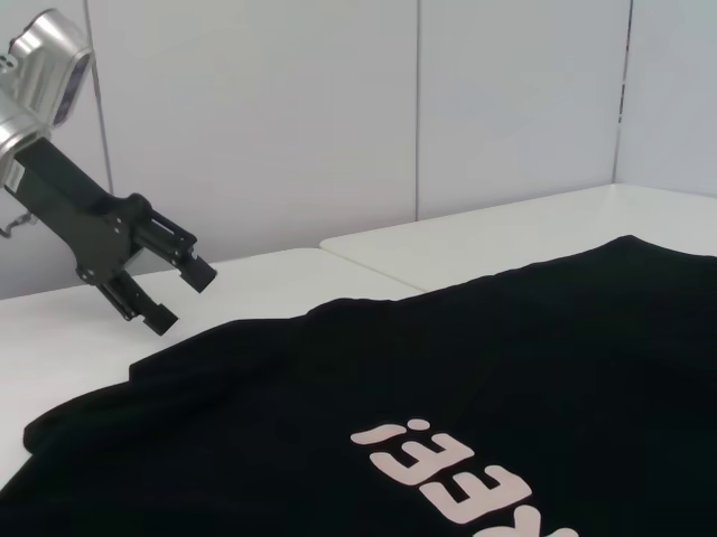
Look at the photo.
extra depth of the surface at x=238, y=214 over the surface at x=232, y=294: 171 mm.
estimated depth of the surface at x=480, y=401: 436 mm.
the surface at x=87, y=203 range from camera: 482 mm.
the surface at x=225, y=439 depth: 390 mm.
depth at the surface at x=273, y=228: 849 mm.
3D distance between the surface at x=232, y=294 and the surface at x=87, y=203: 192 mm.
